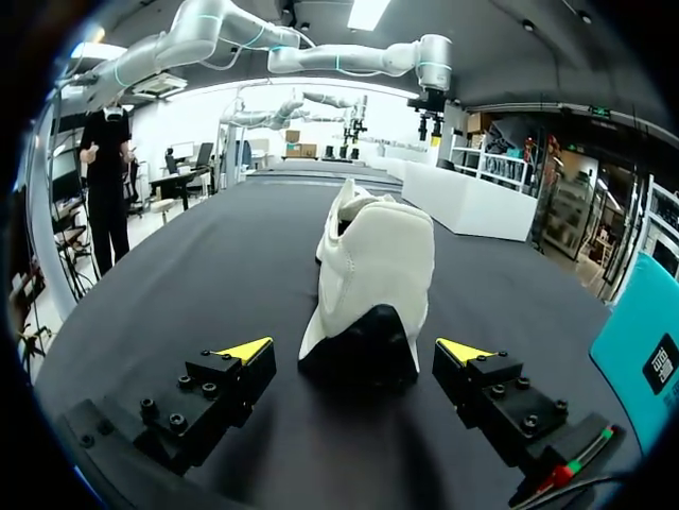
How far does the camera sit from pixel (455, 198) (cm)?
~48 centimetres
how far away is pixel (399, 176) from the camera in this shot
Answer in cm.
~151 centimetres
does pixel (261, 117) sit closer to the lens than pixel (499, 102) does
Reply YES or NO.
YES
